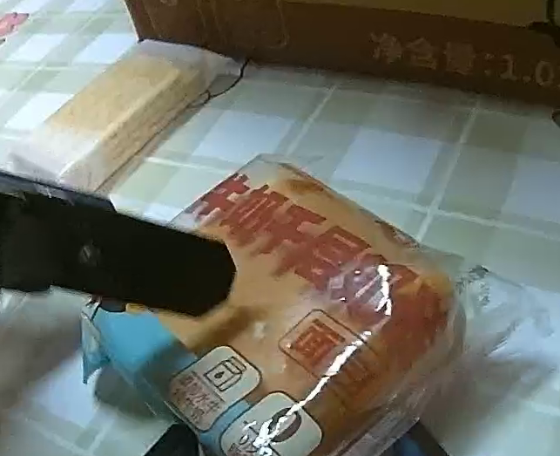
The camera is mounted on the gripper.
Q1. Any idea how far pixel (172, 302) is from pixel (192, 324) (millimetres)?
A1. roughly 11 mm

Q2. Pixel (461, 294) vs pixel (151, 135): is the first one nearer the camera?
A2. yep

Q3. distance camera pixel (192, 324)
I need it in millimetres.
A3. roughly 144 mm

Q4. Compare pixel (537, 230) with pixel (293, 354): which one is closer to the camera?
A4. pixel (293, 354)

